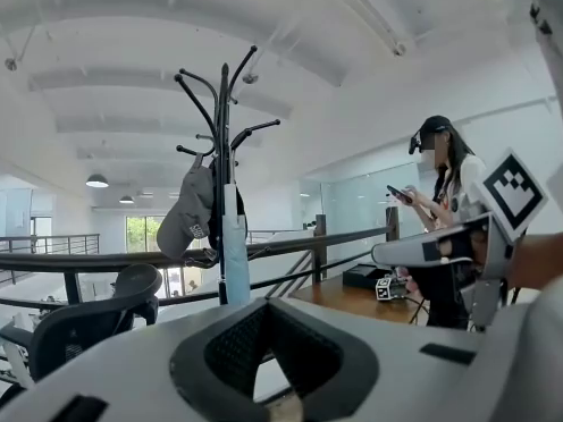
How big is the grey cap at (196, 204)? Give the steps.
True size ≈ 25.1 cm
Endpoints: (170, 258), (211, 175)
Size in pixels = sqrt((211 - 170)^2 + (258 - 175)^2) = 93 px
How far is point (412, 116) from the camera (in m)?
1.782
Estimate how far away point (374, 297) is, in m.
0.743
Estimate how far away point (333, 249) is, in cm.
390.3
